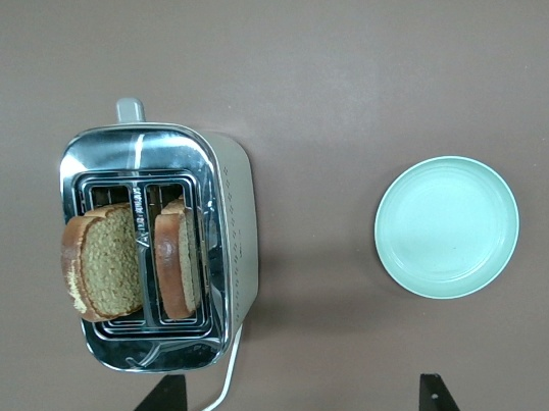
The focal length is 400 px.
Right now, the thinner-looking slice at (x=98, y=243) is 28 cm from the gripper tips.
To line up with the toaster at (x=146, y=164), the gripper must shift left.
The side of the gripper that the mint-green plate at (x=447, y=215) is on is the right.
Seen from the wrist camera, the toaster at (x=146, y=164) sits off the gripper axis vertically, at 11 cm up.
